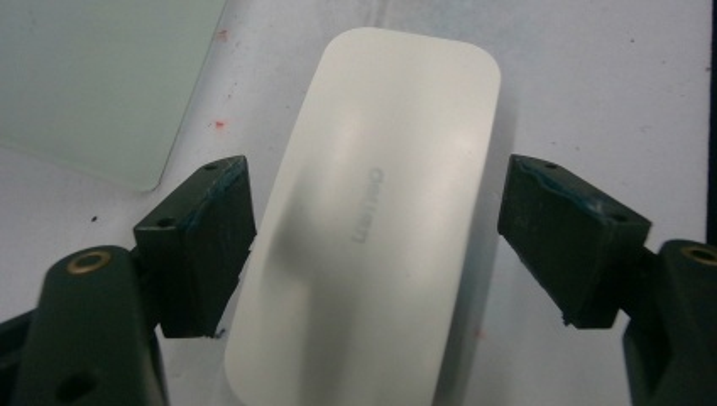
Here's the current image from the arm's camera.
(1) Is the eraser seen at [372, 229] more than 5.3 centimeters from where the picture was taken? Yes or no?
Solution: Yes.
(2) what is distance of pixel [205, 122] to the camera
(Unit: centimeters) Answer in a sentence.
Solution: The estimated depth of pixel [205, 122] from the camera is 15.6 centimeters.
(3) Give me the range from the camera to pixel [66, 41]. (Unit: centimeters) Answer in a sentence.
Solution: From where the picture was taken, pixel [66, 41] is about 11.8 centimeters away.
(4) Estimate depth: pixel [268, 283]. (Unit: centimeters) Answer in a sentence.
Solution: From the viewpoint of this photo, pixel [268, 283] is 11.0 centimeters away.
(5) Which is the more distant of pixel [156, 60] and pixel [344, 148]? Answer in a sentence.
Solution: Between pixel [156, 60] and pixel [344, 148], the more distant from the lens is pixel [156, 60].
